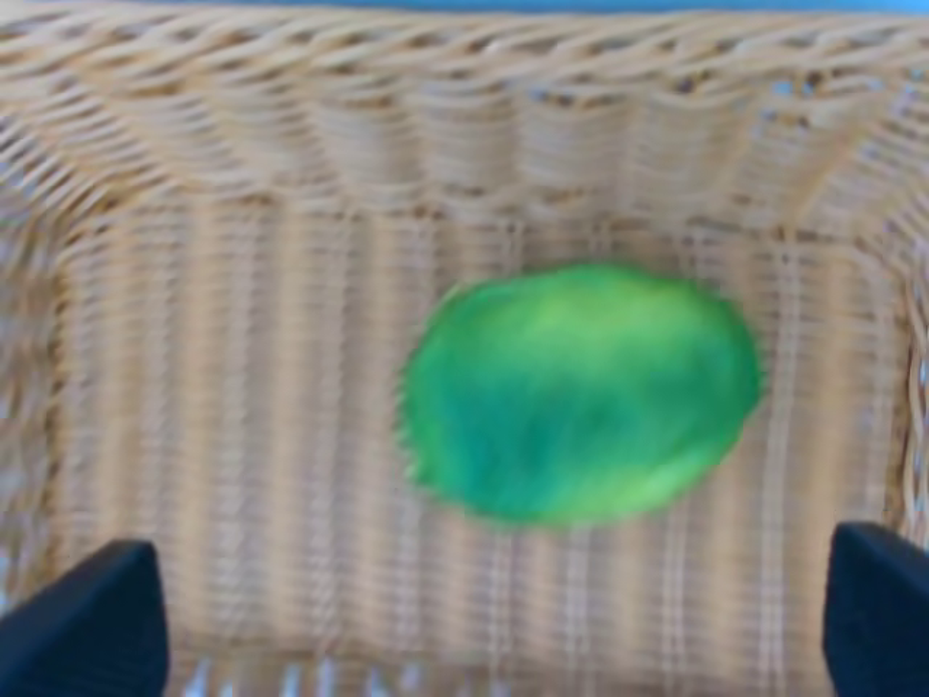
[INFO] gripper lateral delta to the green lime-like fruit near [581, 394]: Right by 26 millimetres
[INFO] the light tan basket near [219, 437] left-right relation to gripper: Left
[INFO] depth of the green lime-like fruit near [581, 394]: 201 millimetres
[INFO] the light tan basket near [219, 437] z distance from camera: 252 millimetres
